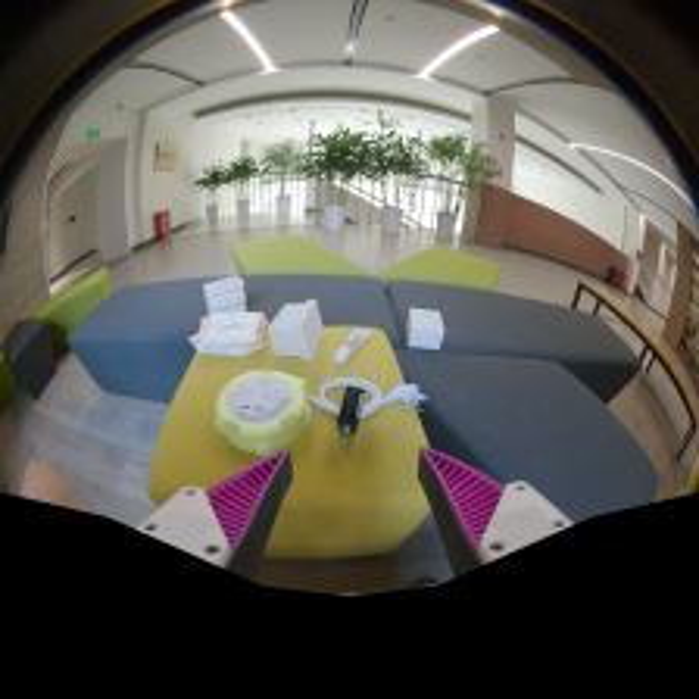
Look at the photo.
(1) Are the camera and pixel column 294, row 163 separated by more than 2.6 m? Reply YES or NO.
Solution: YES
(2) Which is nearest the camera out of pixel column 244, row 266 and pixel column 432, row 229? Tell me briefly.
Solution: It's pixel column 244, row 266.
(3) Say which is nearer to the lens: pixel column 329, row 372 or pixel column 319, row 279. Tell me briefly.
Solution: That would be pixel column 329, row 372.
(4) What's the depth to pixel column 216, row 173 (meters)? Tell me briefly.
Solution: Somewhere near 4.4 m.
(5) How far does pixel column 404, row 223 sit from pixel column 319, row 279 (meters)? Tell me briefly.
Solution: ~4.3 m
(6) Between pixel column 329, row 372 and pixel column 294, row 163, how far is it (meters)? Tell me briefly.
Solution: Approximately 5.8 m.
